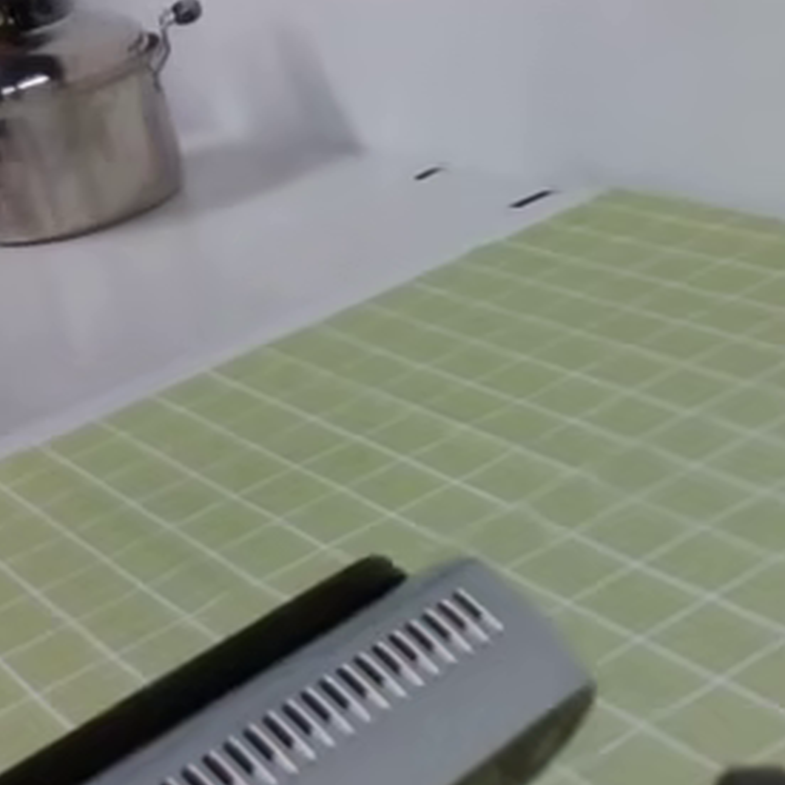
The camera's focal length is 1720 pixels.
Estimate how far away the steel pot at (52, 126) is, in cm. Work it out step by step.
Actual size ≈ 16.7 cm
Opposite edges: (40, 30), (97, 227)
Size in pixels = √((97 - 40)² + (227 - 30)²) = 205 px
Distance = focal length × actual size / size in pixels = 1720 × 16.7 / 205 = 140.1 cm
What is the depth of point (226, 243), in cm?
130.7
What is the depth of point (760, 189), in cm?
110.1
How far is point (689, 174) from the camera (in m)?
1.150
